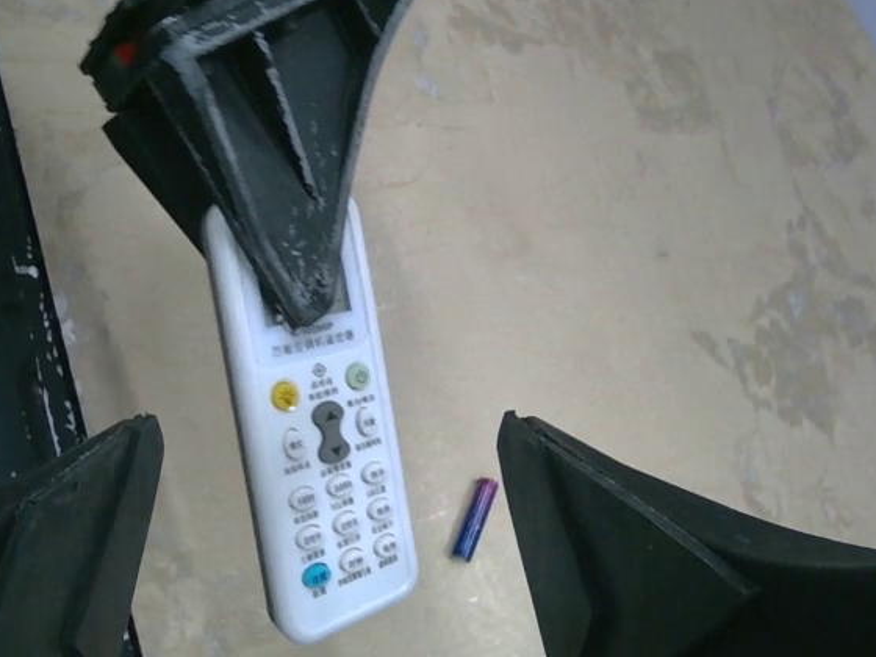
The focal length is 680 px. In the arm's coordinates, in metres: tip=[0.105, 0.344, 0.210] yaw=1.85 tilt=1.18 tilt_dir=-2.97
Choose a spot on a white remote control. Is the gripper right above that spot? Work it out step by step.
White remote control: pixel (310, 394)
Going straight down, the gripper lands at: (288, 441)
Error right in the picture: about 0.006 m
Error up in the picture: about 0.014 m
Picture right, in the arm's axes = (cos(yaw), sin(yaw)) = (cos(1.85), sin(1.85)) = (-0.276, 0.961)
Picture up, in the arm's axes = (-sin(yaw), cos(yaw)) = (-0.961, -0.276)
Move = error right * picture right + error up * picture up = 0.006 * (-0.276, 0.961) + 0.014 * (-0.961, -0.276) = (-0.015, 0.002) m
Target = tip + move = (0.105, 0.344) + (-0.015, 0.002) = (0.090, 0.346) m
Length of the move = sqrt((-0.015)^2 + 0.002^2) = 0.015 m
Lined up (within 0.02 m)? 0.015 < 0.02, so yes
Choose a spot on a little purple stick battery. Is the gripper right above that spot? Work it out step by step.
Little purple stick battery: pixel (485, 488)
Going straight down, the gripper lands at: (288, 441)
Error right in the picture: about 0.132 m
Error up in the picture: about 0.000 m
Picture right, in the arm's axes = (cos(yaw), sin(yaw)) = (cos(1.85), sin(1.85)) = (-0.276, 0.961)
Picture up, in the arm's axes = (-sin(yaw), cos(yaw)) = (-0.961, -0.276)
Move = error right * picture right + error up * picture up = 0.132 * (-0.276, 0.961) + 0.000 * (-0.961, -0.276) = (-0.036, 0.127) m
Target = tip + move = (0.105, 0.344) + (-0.036, 0.127) = (0.069, 0.471) m
Length of the move = sqrt((-0.036)^2 + 0.127^2) = 0.132 m
Lined up (within 0.02 m)? 0.132 >= 0.02, so no
